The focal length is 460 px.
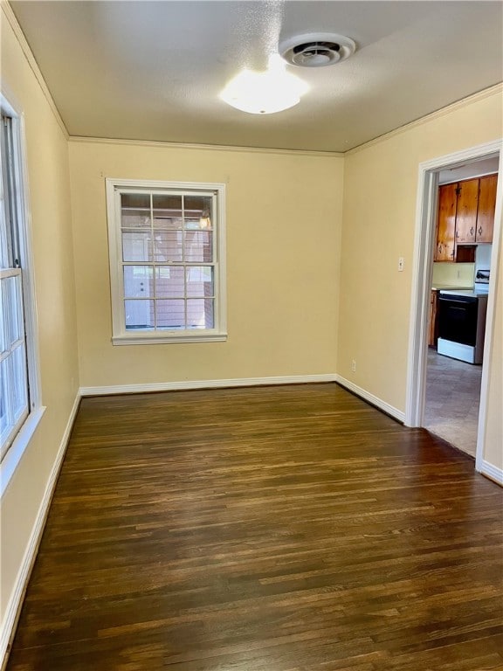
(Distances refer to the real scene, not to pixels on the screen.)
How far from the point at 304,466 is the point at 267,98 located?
2.49 m

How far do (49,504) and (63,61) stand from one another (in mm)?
2514

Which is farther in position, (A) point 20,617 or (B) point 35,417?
(B) point 35,417

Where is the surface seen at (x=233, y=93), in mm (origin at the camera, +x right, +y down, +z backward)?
(-120, -1615, -3096)

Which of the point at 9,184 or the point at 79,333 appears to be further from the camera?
the point at 79,333

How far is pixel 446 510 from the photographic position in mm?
2641

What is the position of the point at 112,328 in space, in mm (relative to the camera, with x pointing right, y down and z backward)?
(-1407, -66, -4676)

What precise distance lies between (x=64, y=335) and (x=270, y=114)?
2.35 metres

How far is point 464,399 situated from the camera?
4.74 metres

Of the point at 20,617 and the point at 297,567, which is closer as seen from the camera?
the point at 20,617

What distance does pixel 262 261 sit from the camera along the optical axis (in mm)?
4945

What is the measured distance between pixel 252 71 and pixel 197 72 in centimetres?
33

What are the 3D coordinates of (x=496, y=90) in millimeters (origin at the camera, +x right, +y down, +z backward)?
(1548, -1548, -2924)

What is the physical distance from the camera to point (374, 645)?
5.64 feet

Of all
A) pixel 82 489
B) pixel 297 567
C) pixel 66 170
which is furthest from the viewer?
pixel 66 170

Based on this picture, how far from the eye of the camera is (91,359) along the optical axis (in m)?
4.68

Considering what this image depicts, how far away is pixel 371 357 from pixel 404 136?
2.01 meters

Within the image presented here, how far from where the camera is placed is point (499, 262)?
2916 millimetres

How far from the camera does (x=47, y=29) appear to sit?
2258mm

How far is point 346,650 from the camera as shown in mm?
1697

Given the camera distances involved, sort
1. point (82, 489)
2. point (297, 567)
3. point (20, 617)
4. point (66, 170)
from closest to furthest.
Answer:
point (20, 617)
point (297, 567)
point (82, 489)
point (66, 170)

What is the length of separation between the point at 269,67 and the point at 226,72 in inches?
10.7

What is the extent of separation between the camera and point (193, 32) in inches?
89.7
